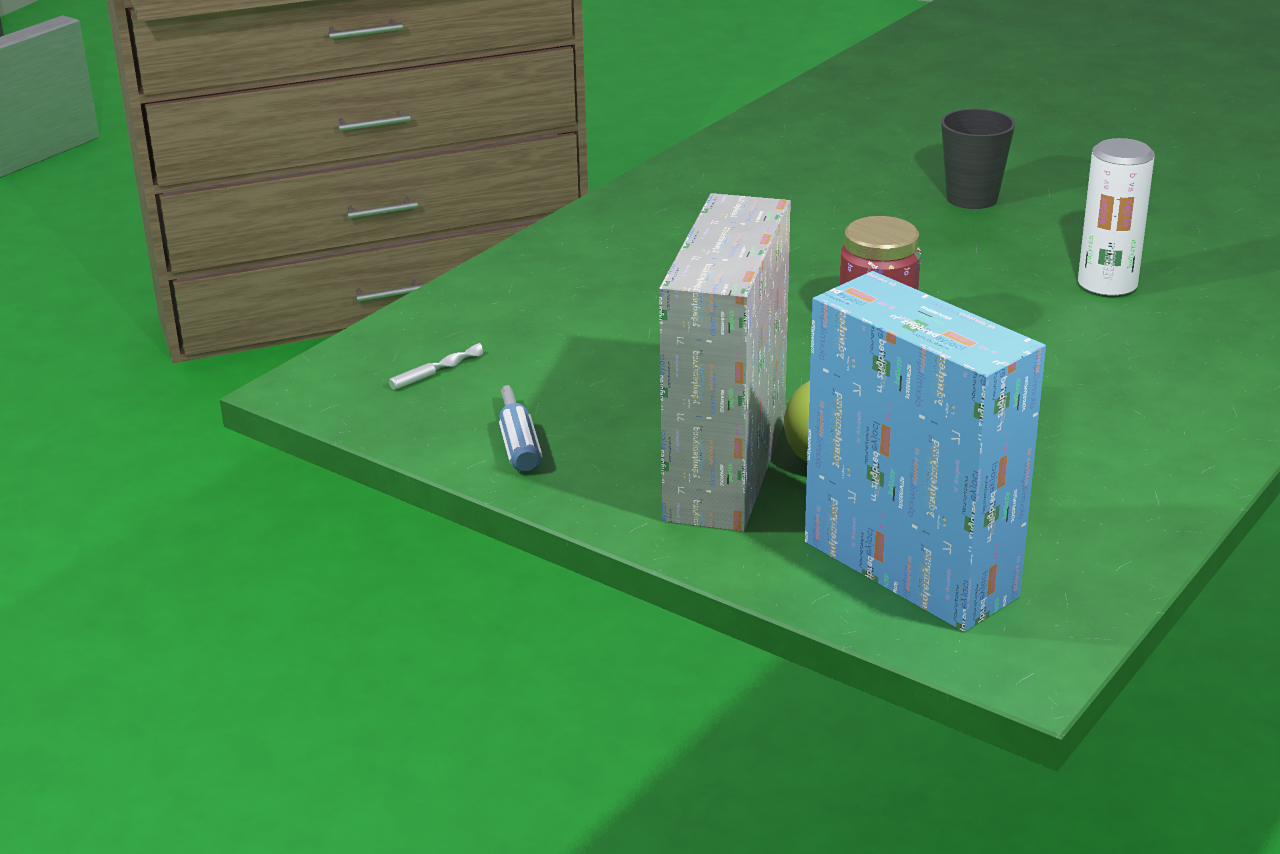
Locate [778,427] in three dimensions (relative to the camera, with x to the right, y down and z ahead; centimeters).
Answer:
(10.9, 0.0, 150.7)

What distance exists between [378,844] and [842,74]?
40.40 inches

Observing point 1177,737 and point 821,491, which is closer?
point 821,491

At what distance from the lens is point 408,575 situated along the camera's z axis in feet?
8.57

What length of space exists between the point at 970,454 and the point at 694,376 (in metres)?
0.22

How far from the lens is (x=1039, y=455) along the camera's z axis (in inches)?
58.51

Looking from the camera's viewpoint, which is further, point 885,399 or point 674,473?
point 674,473

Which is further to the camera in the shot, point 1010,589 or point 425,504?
point 425,504

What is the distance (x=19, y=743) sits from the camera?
2.32m

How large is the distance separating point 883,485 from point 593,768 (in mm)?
1054

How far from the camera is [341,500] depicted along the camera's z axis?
2.78 metres

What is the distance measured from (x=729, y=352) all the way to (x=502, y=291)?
1.519 ft

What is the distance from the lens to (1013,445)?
124.4 cm

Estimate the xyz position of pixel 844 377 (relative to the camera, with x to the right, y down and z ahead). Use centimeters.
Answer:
(13.8, -3.3, 129.2)

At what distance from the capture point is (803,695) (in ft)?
7.79

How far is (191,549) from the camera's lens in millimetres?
2675

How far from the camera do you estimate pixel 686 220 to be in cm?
187.1
